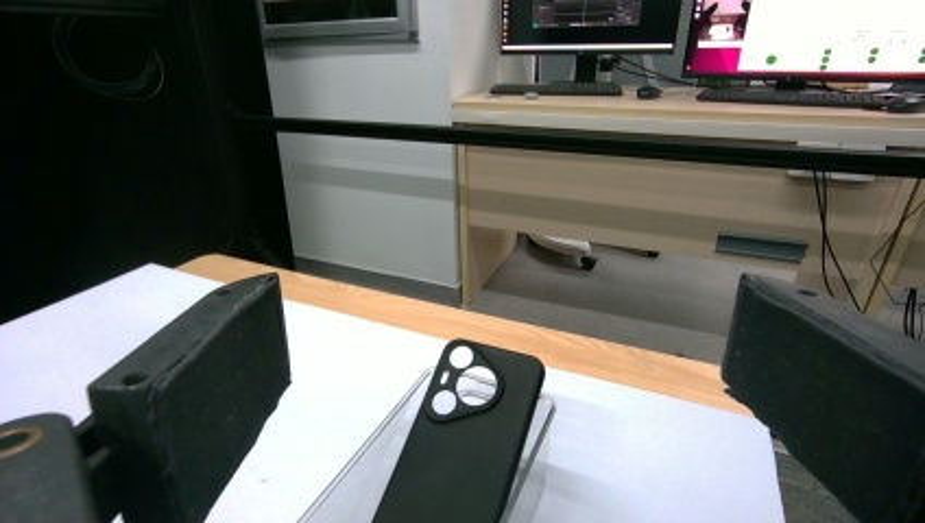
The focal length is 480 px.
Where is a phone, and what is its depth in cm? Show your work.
Pixel: (463, 443)
Edges: (413, 423), (526, 470)
Span in pixels = √((526 - 413)² + (470 - 423)²) = 122 px
Actual span ≈ 8.1 cm
Depth = focal length × actual span / span in pixels = 480 × 8.1 / 122 = 31.9 cm
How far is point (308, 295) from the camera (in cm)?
65.9
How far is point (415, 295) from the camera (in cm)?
185.6
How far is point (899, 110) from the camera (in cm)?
113.9
